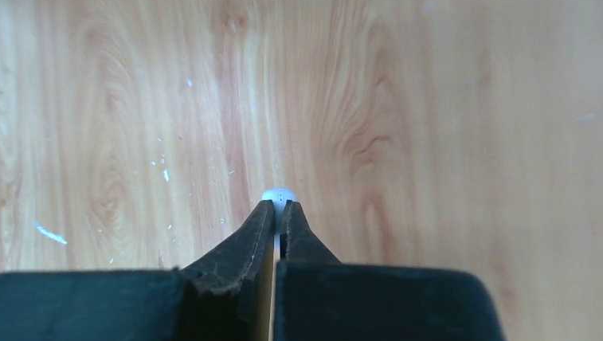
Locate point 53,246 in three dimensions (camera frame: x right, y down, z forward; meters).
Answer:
(-0.194, 0.060, 0.258)

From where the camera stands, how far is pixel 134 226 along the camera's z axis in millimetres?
253

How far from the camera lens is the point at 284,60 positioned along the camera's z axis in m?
0.245

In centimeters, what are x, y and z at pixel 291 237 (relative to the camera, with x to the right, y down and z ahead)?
(-0.3, 1.9, 9.9)

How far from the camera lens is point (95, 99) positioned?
10.02 inches

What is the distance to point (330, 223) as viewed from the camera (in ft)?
0.800

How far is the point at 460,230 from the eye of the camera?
0.780 feet

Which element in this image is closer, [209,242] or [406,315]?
[406,315]

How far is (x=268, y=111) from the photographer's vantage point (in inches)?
9.68

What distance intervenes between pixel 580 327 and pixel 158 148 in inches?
12.48

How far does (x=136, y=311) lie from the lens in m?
0.031

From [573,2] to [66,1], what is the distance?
0.363 metres

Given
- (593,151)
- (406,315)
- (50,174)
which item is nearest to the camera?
(406,315)

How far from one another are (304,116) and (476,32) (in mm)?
130

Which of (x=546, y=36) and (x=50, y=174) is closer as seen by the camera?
(x=546, y=36)

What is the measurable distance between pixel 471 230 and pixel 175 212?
8.29 inches

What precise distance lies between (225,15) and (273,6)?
0.036 meters

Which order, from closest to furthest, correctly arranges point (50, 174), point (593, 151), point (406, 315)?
point (406, 315), point (593, 151), point (50, 174)

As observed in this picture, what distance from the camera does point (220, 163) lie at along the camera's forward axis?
0.249 metres

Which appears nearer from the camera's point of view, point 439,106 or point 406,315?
point 406,315

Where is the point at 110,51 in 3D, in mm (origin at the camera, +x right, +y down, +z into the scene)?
(-146, -91, 253)

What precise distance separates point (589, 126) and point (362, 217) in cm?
16.1

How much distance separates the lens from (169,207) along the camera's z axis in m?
0.251
